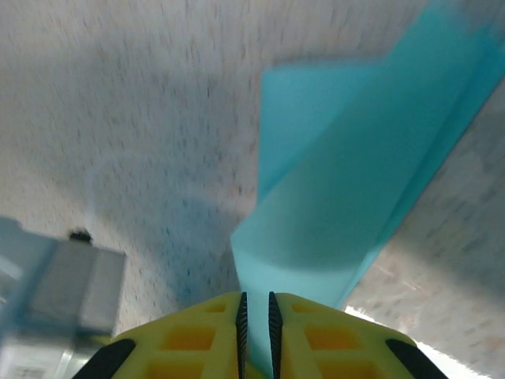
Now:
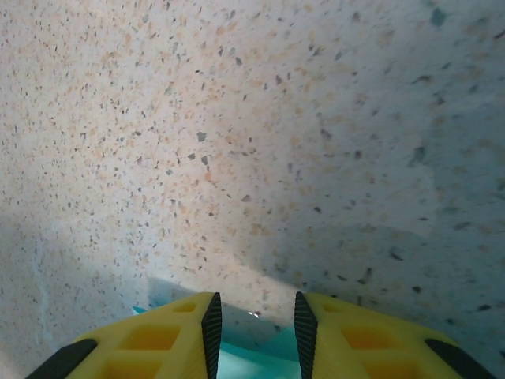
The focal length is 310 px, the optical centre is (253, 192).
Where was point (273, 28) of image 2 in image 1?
out of view
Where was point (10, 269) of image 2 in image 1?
[88, 104]
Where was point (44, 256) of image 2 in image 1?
[128, 62]
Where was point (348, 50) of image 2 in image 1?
out of view
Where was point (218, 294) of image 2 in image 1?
on the gripper
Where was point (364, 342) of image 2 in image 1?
on the gripper
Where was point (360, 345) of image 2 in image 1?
on the gripper
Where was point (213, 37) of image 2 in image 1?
out of view
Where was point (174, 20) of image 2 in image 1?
out of view
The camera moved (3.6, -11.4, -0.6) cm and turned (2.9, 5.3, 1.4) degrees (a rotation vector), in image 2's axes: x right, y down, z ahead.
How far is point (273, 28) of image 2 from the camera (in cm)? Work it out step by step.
In image 1: out of view, so can't triangulate
Estimated depth ≈ 9.4 cm
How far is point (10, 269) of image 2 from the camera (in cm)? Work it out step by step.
In image 1: (88, 104)
Lens distortion: small
With the camera's turn undone = (88, 104) rotated by (-2.9, -5.3, -1.4) degrees = (50, 121)
Parallax in y = 121 − 269 = -148 px
Pixels from centre = 121 − 192 = -71 px
Depth = (focal length × move down − pixels from centre × move ahead) ÷ parallax = (310 × (-11.4) − (-71) × (-0.6)) ÷ (-148) = (-3534 − 42.6) ÷ (-148) = -3576.6 ÷ (-148) = 24.2 cm
